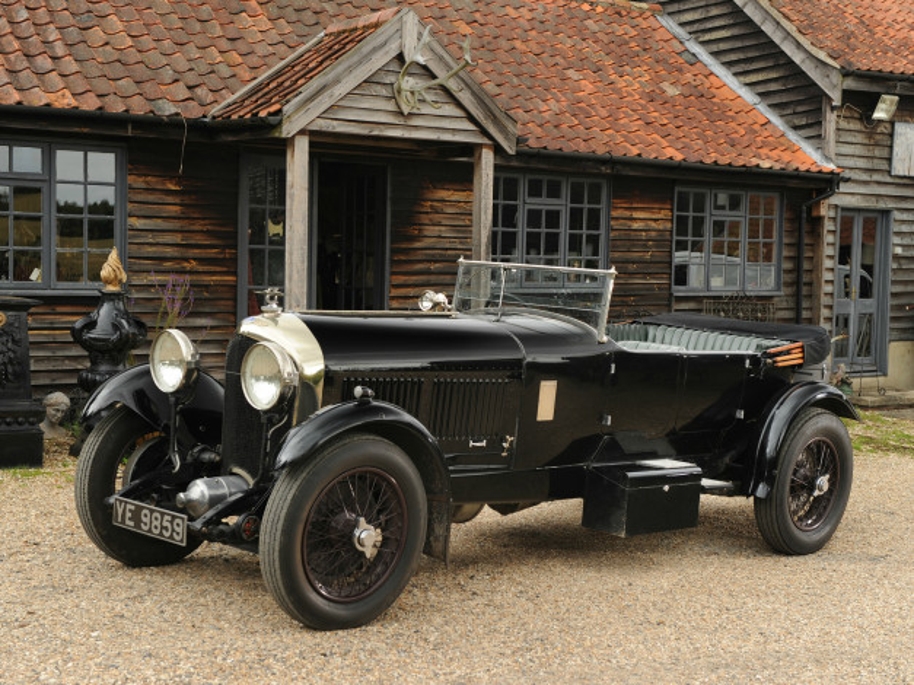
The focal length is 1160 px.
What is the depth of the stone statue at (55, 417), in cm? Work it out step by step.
Edge pixels: (57, 391), (53, 439)
Physical size ≈ 38.6 cm
Size in pixels = sqrt((57 - 53)^2 + (439 - 391)^2) = 48 px
Distance = focal length * physical size / size in pixels = 1160 * 38.6 / 48 = 932.8 cm
